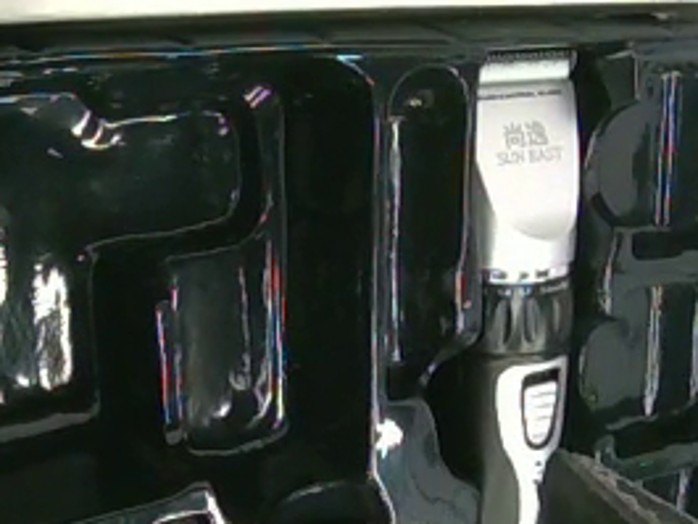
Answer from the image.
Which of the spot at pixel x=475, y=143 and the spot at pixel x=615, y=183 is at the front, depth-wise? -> The spot at pixel x=475, y=143.
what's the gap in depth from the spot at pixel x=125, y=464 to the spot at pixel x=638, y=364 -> Approx. 6.8cm.
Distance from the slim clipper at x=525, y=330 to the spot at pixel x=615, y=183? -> Approx. 5.3cm.
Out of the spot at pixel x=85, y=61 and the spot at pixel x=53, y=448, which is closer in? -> The spot at pixel x=85, y=61.
